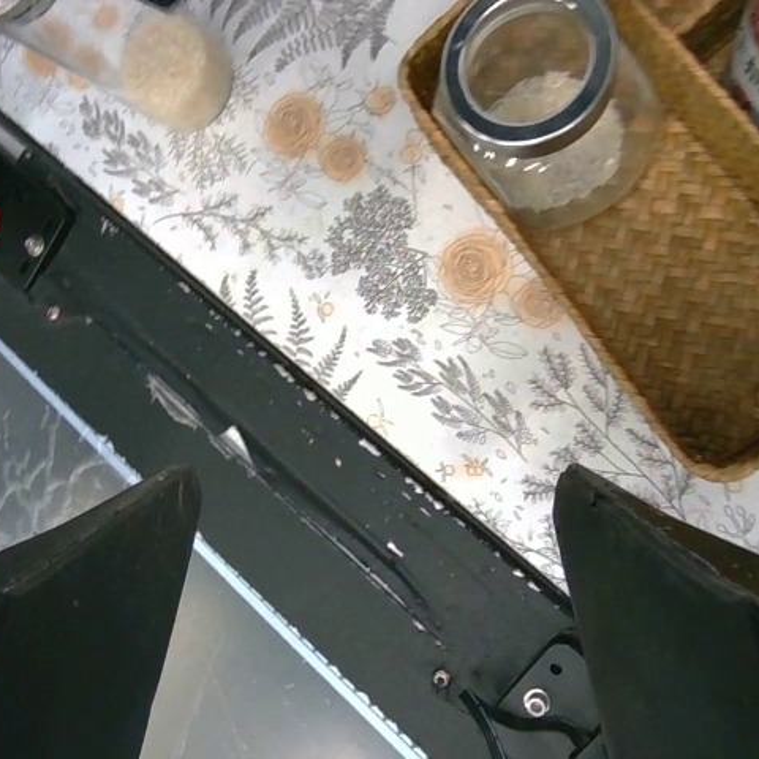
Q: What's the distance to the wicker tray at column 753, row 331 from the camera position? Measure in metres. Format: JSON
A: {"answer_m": 0.333}
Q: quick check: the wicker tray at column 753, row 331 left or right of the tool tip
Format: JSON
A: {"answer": "right"}
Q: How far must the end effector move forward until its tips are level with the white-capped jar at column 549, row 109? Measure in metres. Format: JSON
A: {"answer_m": 0.177}
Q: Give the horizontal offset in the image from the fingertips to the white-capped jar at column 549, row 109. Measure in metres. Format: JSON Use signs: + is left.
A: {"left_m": -0.069}
